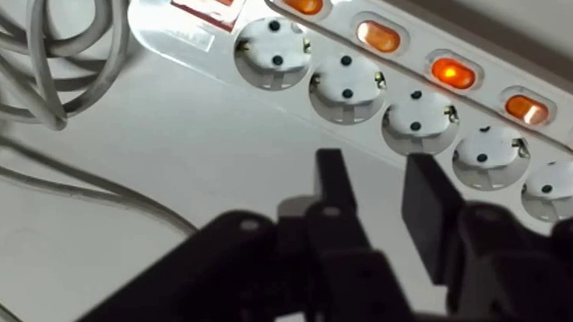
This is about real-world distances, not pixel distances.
Judging from the image, how far is the point at 156,98 from the point at 154,80? Use a full sentence. The segment joining the point at 156,98 and the point at 154,80 has a length of 1.2cm.
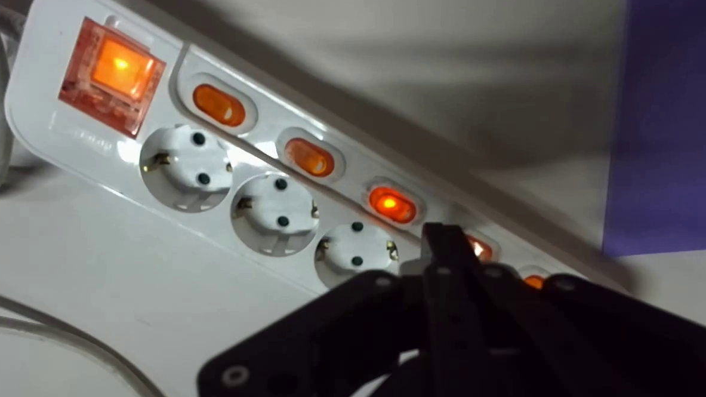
Judging from the image, how far is the point at 239,288 from the point at 345,85? Use a full sentence. The segment joining the point at 239,288 and the point at 345,85 has a length of 13.0cm.
